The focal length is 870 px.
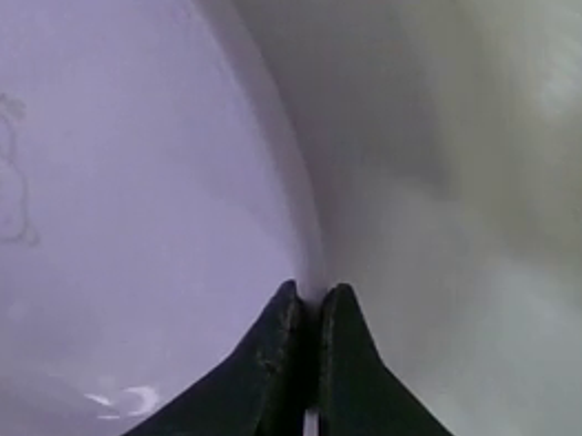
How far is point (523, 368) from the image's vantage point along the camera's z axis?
160mm

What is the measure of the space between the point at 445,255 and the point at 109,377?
82 mm

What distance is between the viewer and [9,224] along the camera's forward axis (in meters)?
0.192

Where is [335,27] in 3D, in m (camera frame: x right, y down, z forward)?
(0.008, -0.035, 0.160)

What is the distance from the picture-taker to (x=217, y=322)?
0.567 ft

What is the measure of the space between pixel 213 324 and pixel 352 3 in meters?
0.068

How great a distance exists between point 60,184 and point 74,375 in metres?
0.047

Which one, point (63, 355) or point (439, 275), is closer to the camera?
point (439, 275)

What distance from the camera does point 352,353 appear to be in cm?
11.0

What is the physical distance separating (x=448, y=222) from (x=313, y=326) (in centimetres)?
4.4

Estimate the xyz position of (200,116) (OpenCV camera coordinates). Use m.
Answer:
(-0.016, -0.018, 0.155)

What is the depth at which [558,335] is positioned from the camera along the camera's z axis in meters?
0.153

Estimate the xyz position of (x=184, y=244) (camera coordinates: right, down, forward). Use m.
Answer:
(-0.020, 0.005, 0.170)

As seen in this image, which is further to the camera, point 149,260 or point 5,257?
point 5,257

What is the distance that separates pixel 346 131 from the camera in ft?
0.545

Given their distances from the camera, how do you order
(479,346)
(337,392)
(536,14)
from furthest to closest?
(479,346), (536,14), (337,392)

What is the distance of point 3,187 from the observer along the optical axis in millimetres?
188

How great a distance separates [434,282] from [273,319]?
51mm

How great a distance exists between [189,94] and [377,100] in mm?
34

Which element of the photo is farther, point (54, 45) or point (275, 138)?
point (54, 45)

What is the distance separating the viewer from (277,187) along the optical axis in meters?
0.147

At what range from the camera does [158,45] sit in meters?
0.153

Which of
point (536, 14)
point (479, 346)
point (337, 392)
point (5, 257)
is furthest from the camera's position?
point (5, 257)
